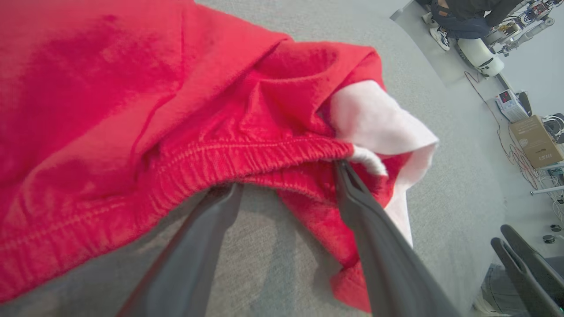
Operator: How far back from the lens is the spot at pixel (439, 18), in feet?
Robot: About 6.1 ft from the camera.
Operator: Which of these is closer to the viewer: the spot at pixel (509, 43) or the spot at pixel (364, 235)?
Robot: The spot at pixel (364, 235) sits closer.
Operator: Is the spot at pixel (491, 112) at less than 4 ft from the camera? True or false?
Robot: false
Operator: Which is more close to camera, the spot at pixel (218, 116) or the spot at pixel (443, 123)?
Robot: The spot at pixel (218, 116) is nearer.
